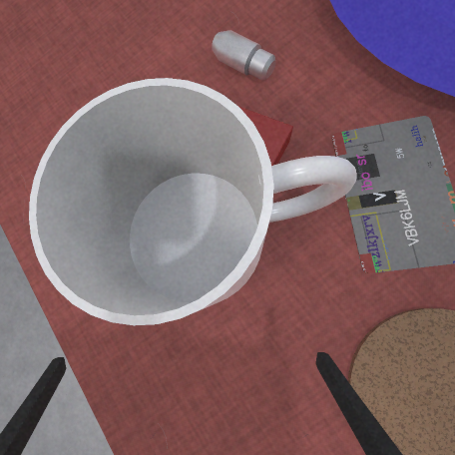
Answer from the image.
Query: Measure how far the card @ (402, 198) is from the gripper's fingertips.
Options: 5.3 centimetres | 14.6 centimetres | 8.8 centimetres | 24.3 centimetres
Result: 14.6 centimetres
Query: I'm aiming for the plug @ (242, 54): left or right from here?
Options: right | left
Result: right
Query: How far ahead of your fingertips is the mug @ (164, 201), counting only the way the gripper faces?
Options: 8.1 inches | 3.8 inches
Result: 3.8 inches
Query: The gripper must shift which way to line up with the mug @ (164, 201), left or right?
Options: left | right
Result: left
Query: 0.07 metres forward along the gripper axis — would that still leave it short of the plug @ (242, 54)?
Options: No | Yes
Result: Yes
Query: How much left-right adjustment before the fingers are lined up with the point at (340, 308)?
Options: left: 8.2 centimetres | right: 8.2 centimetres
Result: right: 8.2 centimetres
